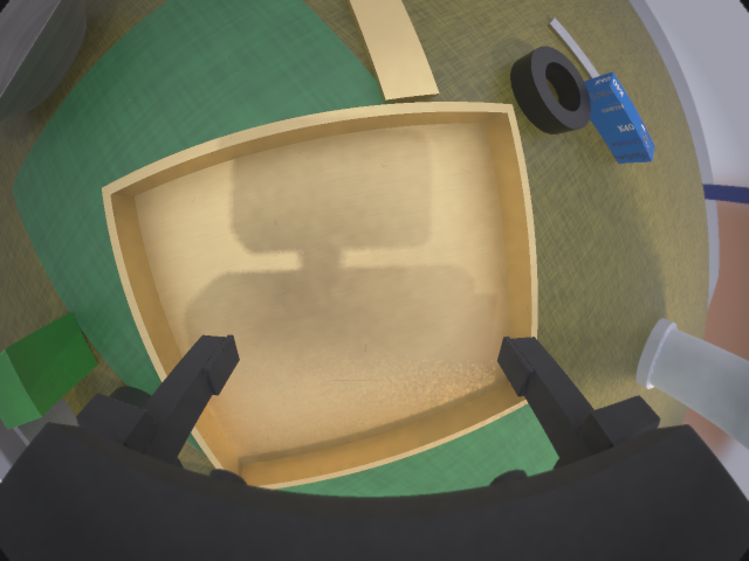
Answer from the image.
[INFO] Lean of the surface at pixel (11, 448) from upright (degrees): 0
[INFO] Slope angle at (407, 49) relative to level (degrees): 0
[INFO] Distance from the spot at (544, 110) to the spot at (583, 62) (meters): 0.097
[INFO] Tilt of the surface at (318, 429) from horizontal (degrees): 0
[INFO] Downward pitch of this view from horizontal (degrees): 72
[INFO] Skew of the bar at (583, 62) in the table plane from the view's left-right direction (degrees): 38
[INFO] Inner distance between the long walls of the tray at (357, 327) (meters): 0.152
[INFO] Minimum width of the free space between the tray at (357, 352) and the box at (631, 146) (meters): 0.090
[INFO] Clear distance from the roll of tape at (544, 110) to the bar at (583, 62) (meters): 0.039
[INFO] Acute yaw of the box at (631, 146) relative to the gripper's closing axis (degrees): 32
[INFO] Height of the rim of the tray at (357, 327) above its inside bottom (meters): 0.019
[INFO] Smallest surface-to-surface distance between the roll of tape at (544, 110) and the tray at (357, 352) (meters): 0.030
